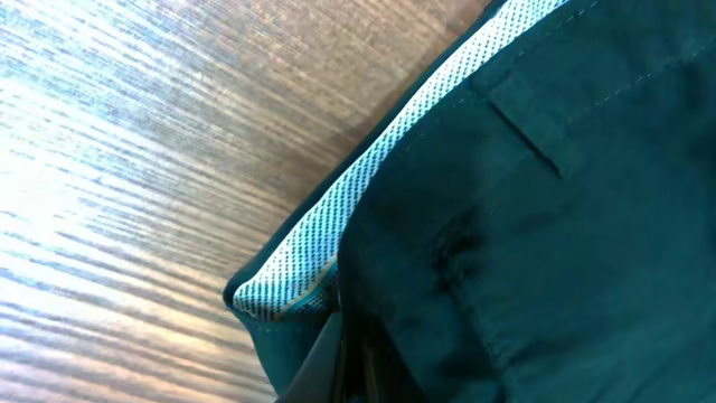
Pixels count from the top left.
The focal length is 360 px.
Operator: Distance between end-effector fingertips and the dark fabric located at (528, 252)? (Unit: cm)
Robot: 7.7
